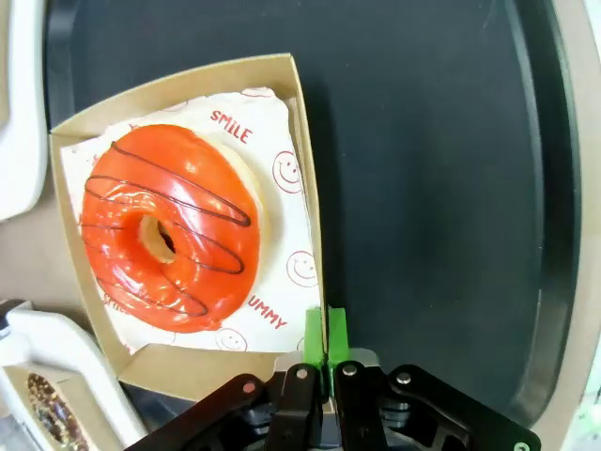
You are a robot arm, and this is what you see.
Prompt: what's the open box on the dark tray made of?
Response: Brown cardboard, by the look of it.

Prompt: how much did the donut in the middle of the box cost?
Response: I can't tell the price from the photo.

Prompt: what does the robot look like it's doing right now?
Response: It seems to be gripping the edge of a box with a donut in it, probably to move it.

Prompt: Need the farther of the cardboard holder located at (x=306, y=184) and the spot located at (x=29, y=258) from the camera.
Response: the spot located at (x=29, y=258)

